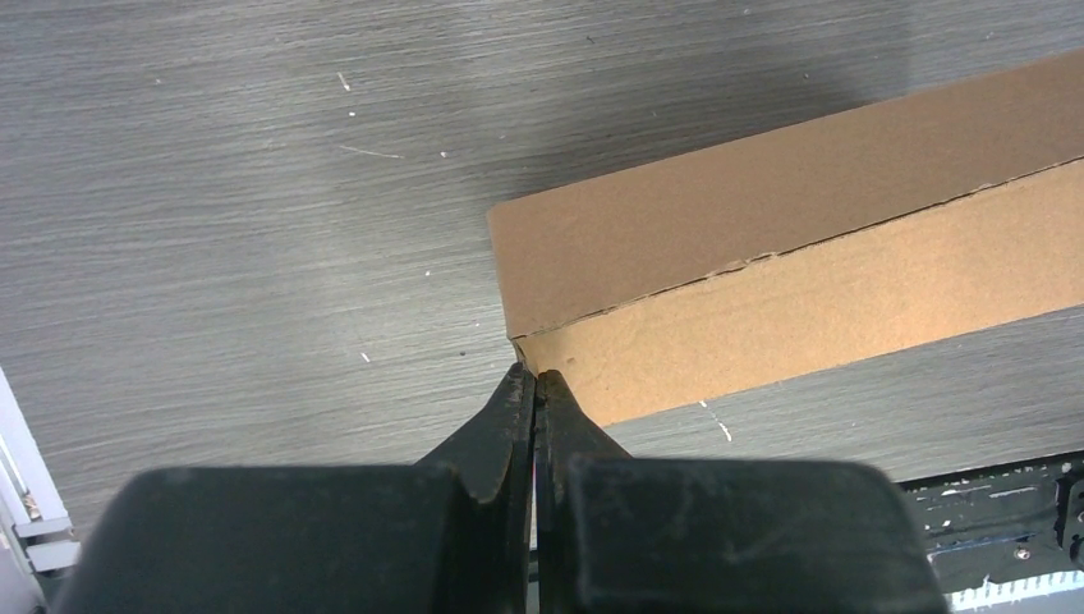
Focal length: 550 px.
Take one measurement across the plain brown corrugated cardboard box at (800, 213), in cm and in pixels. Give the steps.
Actual size ≈ 7.9 cm
Opposite edges: (779, 129), (840, 364)
Size in pixels = √((840 - 779)² + (364 - 129)²) = 243 px
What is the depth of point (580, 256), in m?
0.16
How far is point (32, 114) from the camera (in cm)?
30.3
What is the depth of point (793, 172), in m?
0.17
